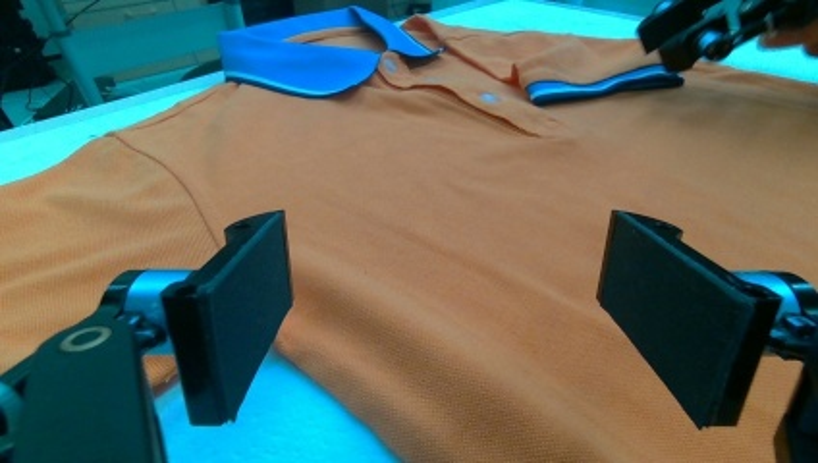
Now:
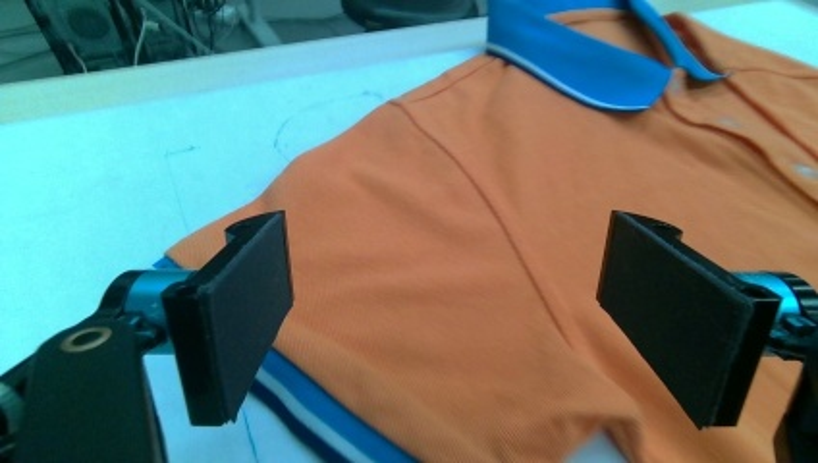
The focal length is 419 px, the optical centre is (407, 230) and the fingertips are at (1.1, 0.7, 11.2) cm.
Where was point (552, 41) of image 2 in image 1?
[275, 55]
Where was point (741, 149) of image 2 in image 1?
[438, 95]
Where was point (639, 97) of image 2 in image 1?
[352, 78]
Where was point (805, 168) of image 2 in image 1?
[487, 95]
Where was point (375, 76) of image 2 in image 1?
[106, 123]
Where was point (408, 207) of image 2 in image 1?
[101, 210]
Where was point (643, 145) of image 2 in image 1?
[359, 114]
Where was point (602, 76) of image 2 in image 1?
[319, 70]
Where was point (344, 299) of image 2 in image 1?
out of view
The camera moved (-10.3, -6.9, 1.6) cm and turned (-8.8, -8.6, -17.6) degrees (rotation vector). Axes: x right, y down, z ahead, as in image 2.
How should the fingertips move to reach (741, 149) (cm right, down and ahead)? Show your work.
Match in image 1: (438, 95)
Lens distortion: small
With the camera's turn undone = (438, 95) rotated by (8.8, 8.6, 17.6) degrees = (560, 43)
Shift in x = 560 - 741 = -181 px
Pixels from centre = 560 - 407 = 153 px
Depth = (focal length * move right - pixels from centre * move ahead) / shift = (419 * (-10.3) - 153 * 1.6) / (-181) = (-4315.7 - 244.8) / (-181) = -4560.5 / (-181) = 25.2 cm
Right of the camera ~ 20.4 cm
Down from the camera ~ -4.9 cm
From the fingertips = (right, down, depth) - fingertips = (20.4, -4.9, 25.2) - (1.1, 0.7, 11.2) = (19.3, -5.6, 14.0) cm
Would the fingertips close on that exact spot? no
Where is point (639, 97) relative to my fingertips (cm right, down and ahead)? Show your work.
Match in image 1: (352, 78)
Lens distortion: small
With the camera's turn undone = (352, 78) rotated by (8.8, 8.6, 17.6) degrees = (475, 1)
Shift in x = 475 - 639 = -164 px
Pixels from centre = 475 - 407 = 68 px
Depth = (focal length * move right - pixels from centre * move ahead) / shift = (419 * (-10.3) - 68 * 1.6) / (-164) = (-4315.7 - 108.8) / (-164) = -4424.5 / (-164) = 27.0 cm
Right of the camera ~ 15.1 cm
Down from the camera ~ -8.7 cm
From the fingertips = (right, down, depth) - fingertips = (15.1, -8.7, 27.0) - (1.1, 0.7, 11.2) = (14.0, -9.4, 15.8) cm
Would the fingertips close on that exact spot? no
